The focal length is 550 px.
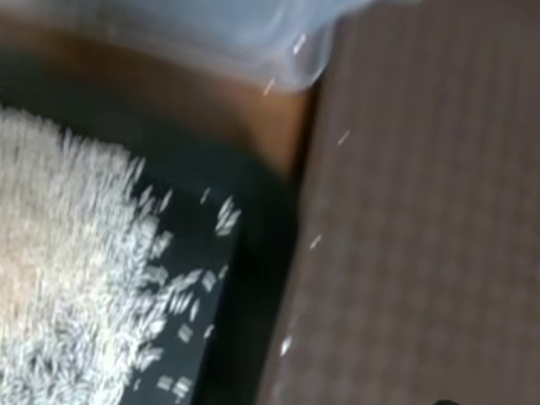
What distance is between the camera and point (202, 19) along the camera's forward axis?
0.25 m

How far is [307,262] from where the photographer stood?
0.27 m

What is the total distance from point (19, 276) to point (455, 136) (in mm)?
243

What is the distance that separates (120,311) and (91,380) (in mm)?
31

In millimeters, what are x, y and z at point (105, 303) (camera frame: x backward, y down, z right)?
(-226, 43, -71)

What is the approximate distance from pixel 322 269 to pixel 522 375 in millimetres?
148

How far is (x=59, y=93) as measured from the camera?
0.683 feet

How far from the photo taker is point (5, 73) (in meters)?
0.20

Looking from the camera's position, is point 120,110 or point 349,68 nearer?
point 120,110

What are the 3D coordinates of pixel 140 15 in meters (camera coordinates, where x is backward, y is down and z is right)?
(-0.242, -0.082, -0.058)

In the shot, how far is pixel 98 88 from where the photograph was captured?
20.8 cm

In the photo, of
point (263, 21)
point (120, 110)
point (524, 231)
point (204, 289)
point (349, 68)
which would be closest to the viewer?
point (120, 110)

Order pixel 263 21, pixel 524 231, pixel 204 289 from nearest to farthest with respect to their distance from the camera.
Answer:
pixel 204 289, pixel 263 21, pixel 524 231

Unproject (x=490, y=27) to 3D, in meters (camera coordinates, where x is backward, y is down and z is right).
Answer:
(-0.345, -0.102, 0.128)

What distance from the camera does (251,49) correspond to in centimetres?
26.7

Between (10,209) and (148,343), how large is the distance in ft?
0.27

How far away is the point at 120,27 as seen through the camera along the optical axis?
0.24 metres

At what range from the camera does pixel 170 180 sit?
24.7cm

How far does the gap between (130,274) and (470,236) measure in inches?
7.65

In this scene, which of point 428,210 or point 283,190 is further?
point 428,210

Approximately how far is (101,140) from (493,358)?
0.808 ft

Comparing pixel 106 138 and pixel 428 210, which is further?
pixel 428 210

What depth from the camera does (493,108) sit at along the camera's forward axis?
1.113ft
